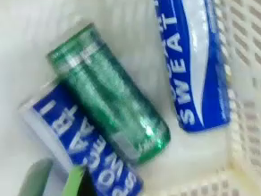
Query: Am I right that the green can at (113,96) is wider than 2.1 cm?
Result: Yes.
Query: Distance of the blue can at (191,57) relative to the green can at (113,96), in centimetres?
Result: Roughly 7.3 cm.
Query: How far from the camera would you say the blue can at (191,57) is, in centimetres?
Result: 26.8 cm, roughly.
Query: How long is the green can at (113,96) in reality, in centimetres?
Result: Best guess, 12.8 cm.
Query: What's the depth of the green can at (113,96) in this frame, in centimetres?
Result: Estimated at 26.8 cm.
